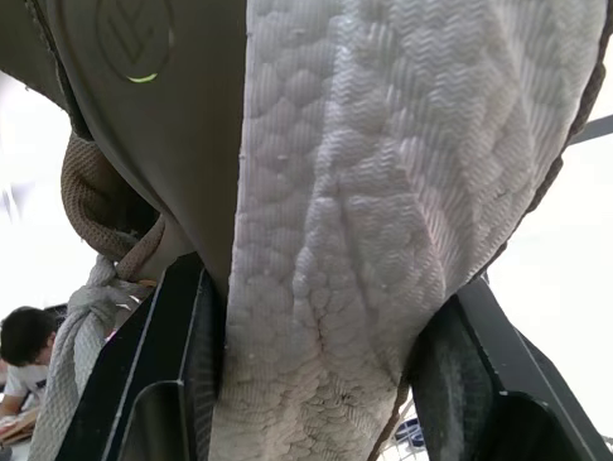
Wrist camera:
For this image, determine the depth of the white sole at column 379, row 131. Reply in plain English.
The white sole at column 379, row 131 lies at roughly 58 millimetres from the camera.
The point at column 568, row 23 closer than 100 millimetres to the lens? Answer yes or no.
yes
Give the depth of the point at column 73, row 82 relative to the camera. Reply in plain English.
The point at column 73, row 82 is at a depth of 72 millimetres.
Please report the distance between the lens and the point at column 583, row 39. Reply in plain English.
In camera coordinates, the point at column 583, row 39 has a depth of 63 millimetres.
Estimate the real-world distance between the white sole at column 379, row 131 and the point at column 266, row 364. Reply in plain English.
In the real scene, the white sole at column 379, row 131 and the point at column 266, row 364 are separated by 40 millimetres, point to point.
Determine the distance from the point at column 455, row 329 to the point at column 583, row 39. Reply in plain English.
The distance from the point at column 455, row 329 to the point at column 583, row 39 is 40 millimetres.
